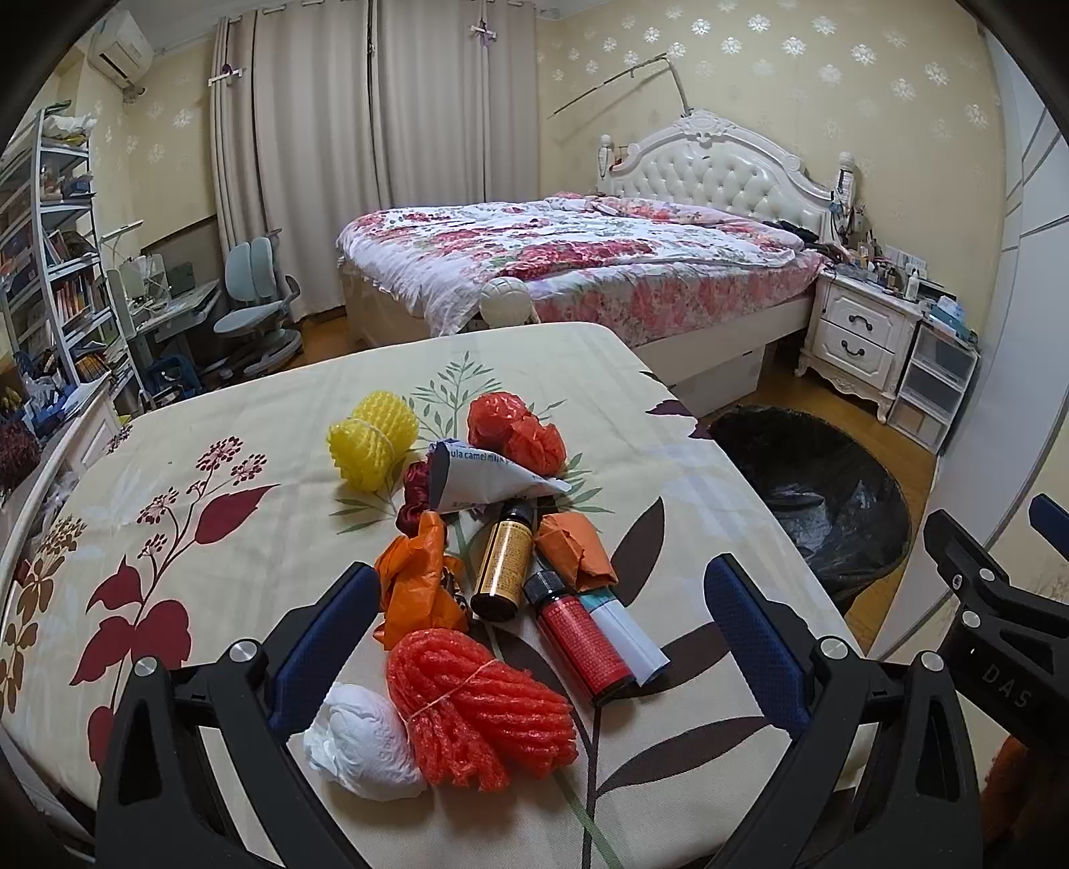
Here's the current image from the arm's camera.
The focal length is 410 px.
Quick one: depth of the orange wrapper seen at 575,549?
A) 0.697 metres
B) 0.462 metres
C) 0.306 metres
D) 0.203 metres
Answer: D) 0.203 metres
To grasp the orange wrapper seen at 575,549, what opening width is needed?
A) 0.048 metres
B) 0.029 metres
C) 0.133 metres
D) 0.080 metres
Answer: B) 0.029 metres
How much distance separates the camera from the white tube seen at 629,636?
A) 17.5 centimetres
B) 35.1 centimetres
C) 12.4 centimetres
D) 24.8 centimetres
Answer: A) 17.5 centimetres
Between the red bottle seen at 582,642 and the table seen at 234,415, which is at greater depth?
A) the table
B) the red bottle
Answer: A) the table
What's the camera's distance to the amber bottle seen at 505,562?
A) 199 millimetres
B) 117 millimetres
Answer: A) 199 millimetres
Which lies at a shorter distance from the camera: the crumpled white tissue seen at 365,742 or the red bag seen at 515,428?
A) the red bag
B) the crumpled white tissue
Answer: B) the crumpled white tissue
